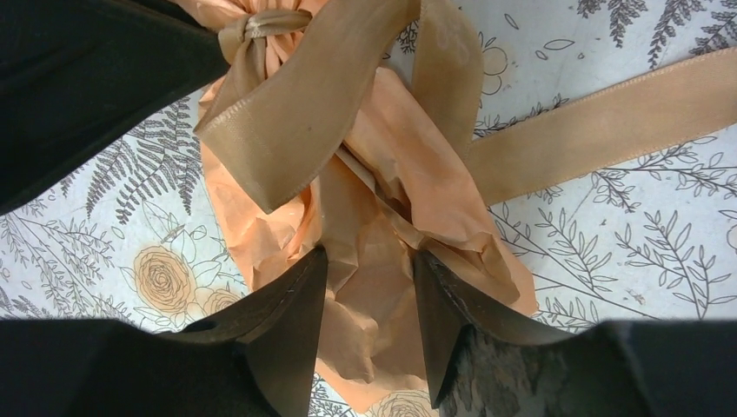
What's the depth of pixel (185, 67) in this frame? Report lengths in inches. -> 4.3 in.
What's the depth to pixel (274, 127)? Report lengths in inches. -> 4.1 in.
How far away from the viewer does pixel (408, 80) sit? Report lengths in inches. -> 5.6 in.
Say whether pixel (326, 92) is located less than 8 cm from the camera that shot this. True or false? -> False.
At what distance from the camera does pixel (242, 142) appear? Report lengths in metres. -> 0.101 m.
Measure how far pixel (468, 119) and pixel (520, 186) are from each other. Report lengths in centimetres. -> 3.2 cm.
